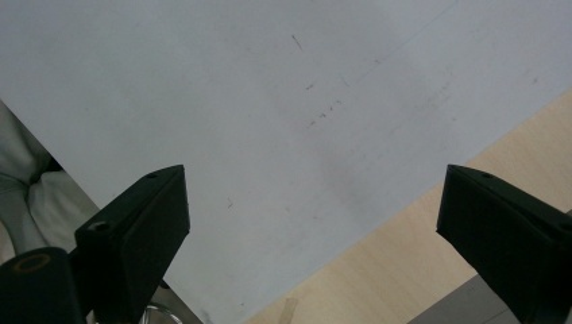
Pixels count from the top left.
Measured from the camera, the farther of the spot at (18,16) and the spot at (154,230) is the spot at (18,16).
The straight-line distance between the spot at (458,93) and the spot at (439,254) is 16.2 cm.
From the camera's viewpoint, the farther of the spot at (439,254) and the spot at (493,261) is the spot at (439,254).
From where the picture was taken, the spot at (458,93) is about 25.8 cm away.
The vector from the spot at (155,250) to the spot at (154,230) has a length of 0.6 cm.
